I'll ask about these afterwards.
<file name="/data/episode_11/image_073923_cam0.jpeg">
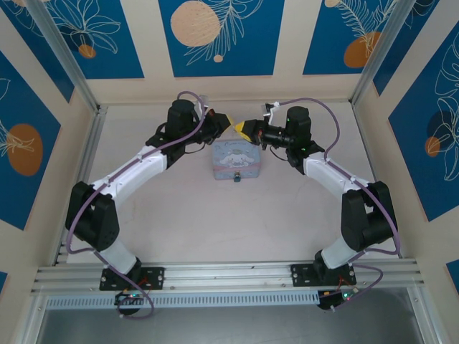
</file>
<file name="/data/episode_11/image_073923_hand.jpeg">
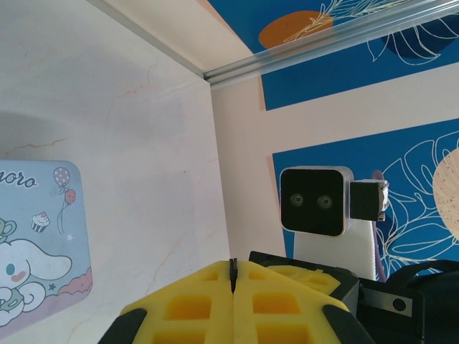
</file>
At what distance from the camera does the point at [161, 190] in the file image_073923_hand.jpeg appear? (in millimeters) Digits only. 493
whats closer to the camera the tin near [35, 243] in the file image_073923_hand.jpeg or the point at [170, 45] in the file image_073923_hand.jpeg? tin near [35, 243] in the file image_073923_hand.jpeg
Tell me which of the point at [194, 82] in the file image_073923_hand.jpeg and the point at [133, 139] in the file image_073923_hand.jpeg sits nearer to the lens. point at [133, 139] in the file image_073923_hand.jpeg
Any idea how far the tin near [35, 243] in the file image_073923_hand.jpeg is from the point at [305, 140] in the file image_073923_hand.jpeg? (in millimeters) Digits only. 579
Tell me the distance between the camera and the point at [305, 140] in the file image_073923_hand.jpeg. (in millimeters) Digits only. 677
